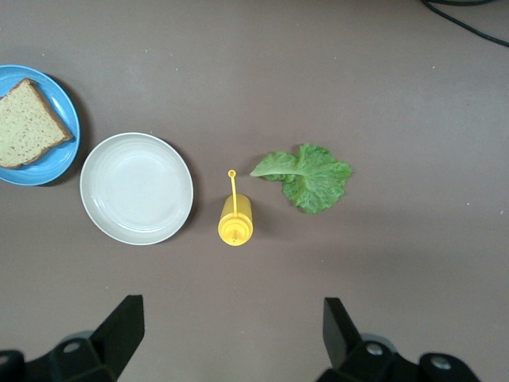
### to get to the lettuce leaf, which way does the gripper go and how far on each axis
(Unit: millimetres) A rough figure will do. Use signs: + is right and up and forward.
112, 43, 372

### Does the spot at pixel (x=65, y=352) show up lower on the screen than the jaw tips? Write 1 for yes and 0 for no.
1

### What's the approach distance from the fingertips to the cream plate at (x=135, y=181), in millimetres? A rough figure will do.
392

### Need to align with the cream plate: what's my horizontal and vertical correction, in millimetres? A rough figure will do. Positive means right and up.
-201, 35

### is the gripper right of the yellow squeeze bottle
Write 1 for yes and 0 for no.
1

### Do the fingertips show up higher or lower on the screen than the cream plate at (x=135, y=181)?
lower

